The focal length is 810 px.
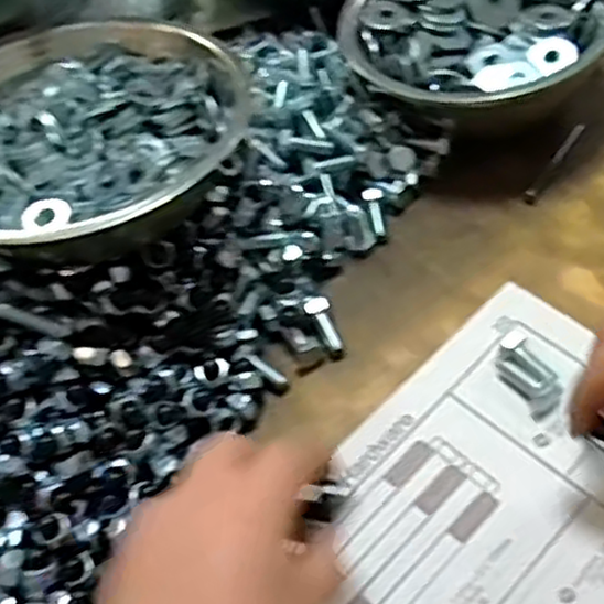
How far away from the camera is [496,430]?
39.4cm

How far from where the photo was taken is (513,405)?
400 millimetres

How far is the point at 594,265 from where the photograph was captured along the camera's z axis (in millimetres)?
460

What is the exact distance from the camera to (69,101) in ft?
1.548

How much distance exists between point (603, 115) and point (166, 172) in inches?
11.38

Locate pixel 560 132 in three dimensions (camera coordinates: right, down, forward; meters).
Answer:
(0.170, -0.111, 0.524)

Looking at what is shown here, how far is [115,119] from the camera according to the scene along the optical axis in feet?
1.530

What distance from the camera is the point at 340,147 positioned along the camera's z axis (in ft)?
1.661

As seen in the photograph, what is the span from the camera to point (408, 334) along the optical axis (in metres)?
0.454

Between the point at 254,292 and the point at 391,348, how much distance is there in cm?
8.3

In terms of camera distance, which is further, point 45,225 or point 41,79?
point 41,79

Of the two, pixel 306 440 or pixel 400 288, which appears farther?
pixel 400 288

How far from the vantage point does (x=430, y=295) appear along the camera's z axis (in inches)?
18.39

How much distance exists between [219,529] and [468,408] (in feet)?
0.566

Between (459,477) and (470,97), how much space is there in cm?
22.5

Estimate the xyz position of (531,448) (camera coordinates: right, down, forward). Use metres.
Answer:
(0.112, 0.071, 0.385)

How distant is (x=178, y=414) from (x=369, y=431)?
98mm

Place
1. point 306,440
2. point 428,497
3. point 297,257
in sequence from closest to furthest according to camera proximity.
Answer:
point 428,497 → point 306,440 → point 297,257

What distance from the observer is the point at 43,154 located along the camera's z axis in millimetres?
453

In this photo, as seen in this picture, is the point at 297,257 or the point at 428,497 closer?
the point at 428,497

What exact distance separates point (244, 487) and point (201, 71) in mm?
270

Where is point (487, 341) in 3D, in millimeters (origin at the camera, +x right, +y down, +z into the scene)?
(99, 21, 426)

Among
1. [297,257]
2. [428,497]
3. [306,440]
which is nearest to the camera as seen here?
[428,497]
